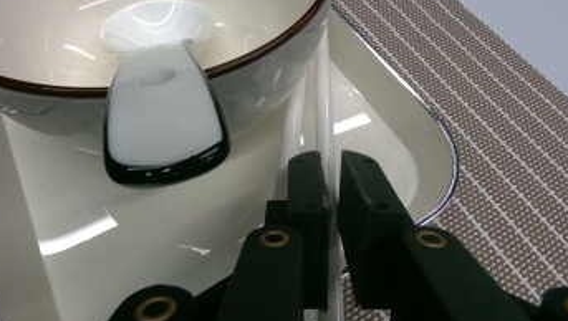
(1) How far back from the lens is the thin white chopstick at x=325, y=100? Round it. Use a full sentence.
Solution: The thin white chopstick at x=325, y=100 is at a depth of 0.13 metres.
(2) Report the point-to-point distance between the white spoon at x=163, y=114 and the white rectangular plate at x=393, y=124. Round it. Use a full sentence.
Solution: Between the white spoon at x=163, y=114 and the white rectangular plate at x=393, y=124, the distance is 0.12 metres.
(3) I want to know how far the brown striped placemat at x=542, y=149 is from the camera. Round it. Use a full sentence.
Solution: By my estimate, the brown striped placemat at x=542, y=149 is 0.15 metres from the camera.
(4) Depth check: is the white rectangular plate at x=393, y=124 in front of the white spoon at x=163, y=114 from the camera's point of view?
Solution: No.
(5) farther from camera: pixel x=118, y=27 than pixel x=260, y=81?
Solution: Yes.
